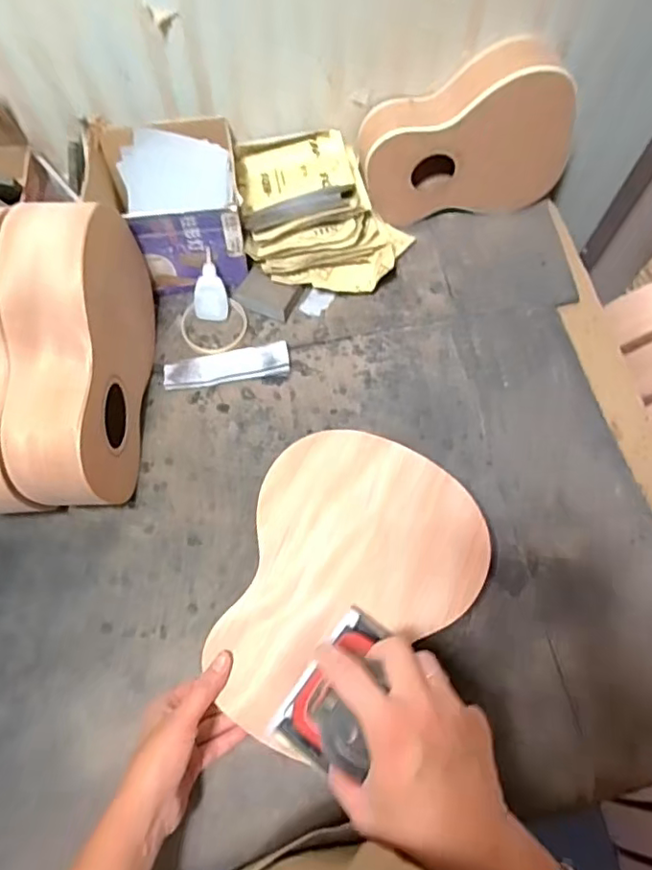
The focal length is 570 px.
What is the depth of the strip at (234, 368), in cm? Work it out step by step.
Edge pixels: (163, 379), (289, 356)
Actual size ≈ 16.1 cm
Size in pixels = √((289 − 163)² + (379 − 356)²) = 128 px
Distance from the camera = focal length × actual size / size in pixels = 570 × 16.1 / 128 = 71.7 cm
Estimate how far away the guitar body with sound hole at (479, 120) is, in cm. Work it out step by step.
Edge pixels: (367, 194), (575, 85)
Actual size ≈ 30.7 cm
Size in pixels = √((575 − 367)² + (194 − 85)²) = 235 px
Distance from the camera = focal length × actual size / size in pixels = 570 × 30.7 / 235 = 74.5 cm
